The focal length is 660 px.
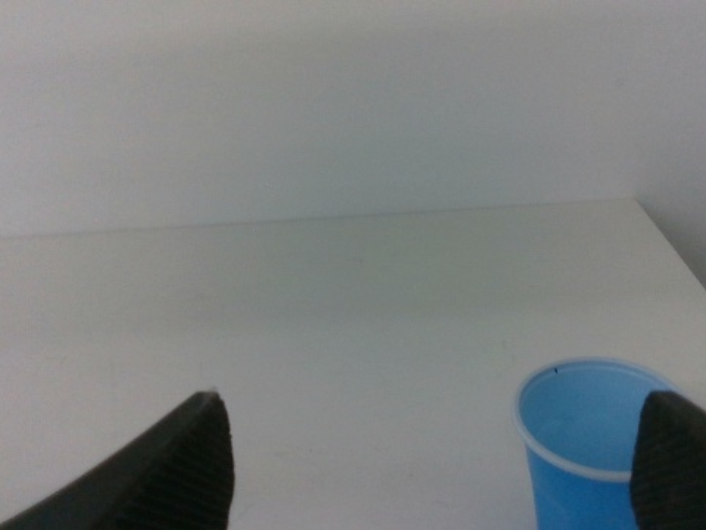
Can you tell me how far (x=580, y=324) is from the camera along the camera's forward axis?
45.0 centimetres

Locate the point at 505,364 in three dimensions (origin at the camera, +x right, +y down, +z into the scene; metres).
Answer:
(0.097, 0.063, 0.417)

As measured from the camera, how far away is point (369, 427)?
1.242 feet

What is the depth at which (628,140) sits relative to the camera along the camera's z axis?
1.986 ft

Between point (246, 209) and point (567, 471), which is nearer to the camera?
point (567, 471)

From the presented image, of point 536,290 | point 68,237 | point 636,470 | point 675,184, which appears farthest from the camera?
point 68,237

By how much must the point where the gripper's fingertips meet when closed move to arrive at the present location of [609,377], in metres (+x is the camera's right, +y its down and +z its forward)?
(0.097, 0.016, 0.164)

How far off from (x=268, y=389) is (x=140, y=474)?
0.338 metres

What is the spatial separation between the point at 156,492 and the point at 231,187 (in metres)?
0.583

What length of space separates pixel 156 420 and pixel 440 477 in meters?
0.176

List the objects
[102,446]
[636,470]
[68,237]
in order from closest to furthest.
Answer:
[636,470] < [102,446] < [68,237]

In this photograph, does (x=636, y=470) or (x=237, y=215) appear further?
(x=237, y=215)

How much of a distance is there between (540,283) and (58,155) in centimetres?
46.3

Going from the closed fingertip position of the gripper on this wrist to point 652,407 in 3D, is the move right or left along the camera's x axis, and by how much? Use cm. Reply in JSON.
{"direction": "right", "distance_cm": 3.6}

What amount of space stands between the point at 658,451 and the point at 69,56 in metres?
0.618

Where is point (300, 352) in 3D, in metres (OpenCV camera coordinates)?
(-0.035, 0.060, 0.454)

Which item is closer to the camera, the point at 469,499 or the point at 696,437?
the point at 696,437

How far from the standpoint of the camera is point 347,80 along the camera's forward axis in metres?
0.597

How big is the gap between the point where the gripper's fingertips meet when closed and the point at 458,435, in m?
0.257

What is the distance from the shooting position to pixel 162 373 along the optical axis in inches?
17.71

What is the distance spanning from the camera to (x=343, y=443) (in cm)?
36.8

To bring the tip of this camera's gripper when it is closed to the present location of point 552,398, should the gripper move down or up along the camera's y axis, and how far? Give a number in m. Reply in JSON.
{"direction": "down", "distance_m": 0.026}

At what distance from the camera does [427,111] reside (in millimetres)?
605

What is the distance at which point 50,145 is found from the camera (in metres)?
0.646

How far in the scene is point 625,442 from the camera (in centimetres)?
28.7

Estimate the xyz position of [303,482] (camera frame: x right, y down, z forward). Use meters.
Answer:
(-0.025, 0.112, 0.345)

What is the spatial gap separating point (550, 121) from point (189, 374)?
38.7 centimetres
